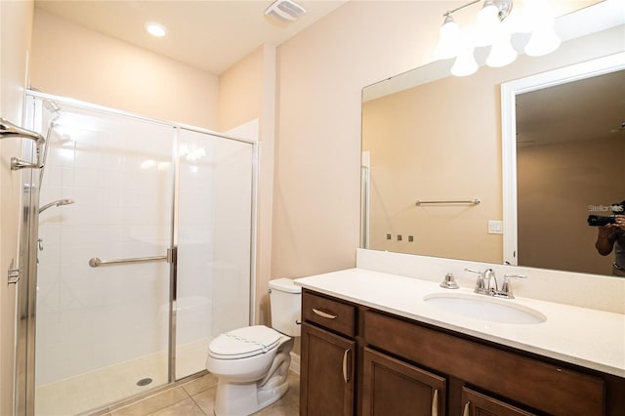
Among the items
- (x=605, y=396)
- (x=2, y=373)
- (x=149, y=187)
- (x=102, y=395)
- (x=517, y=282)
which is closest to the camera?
(x=605, y=396)

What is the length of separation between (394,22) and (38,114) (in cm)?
214

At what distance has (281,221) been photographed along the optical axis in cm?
252

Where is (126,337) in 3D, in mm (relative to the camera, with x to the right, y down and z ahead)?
(-1455, 1012, 2285)

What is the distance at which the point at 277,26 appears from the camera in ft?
7.53

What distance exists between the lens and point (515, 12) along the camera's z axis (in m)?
1.33

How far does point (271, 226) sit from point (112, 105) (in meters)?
1.69

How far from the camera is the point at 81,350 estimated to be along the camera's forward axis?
6.85 ft

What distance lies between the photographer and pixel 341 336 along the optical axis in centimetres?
133

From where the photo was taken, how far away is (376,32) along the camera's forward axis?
72.7 inches

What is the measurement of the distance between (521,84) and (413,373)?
1.33 meters

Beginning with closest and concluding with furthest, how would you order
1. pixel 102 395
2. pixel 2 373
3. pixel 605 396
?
pixel 605 396
pixel 2 373
pixel 102 395

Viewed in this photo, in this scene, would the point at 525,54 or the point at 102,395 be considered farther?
the point at 102,395

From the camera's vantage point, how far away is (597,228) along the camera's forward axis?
115 cm

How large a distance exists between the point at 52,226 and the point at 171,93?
1.55m

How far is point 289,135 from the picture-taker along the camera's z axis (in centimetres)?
246

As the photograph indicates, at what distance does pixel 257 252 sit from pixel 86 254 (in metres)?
1.24

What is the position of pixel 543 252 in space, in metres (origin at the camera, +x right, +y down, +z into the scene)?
(0.99, 0.19, 1.25)

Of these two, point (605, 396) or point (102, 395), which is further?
point (102, 395)

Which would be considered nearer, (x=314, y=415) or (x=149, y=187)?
(x=314, y=415)

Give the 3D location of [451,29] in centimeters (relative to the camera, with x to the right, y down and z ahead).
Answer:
(68, -87, 143)

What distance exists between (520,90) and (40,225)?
2.86 meters

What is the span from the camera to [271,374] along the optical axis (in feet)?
6.27
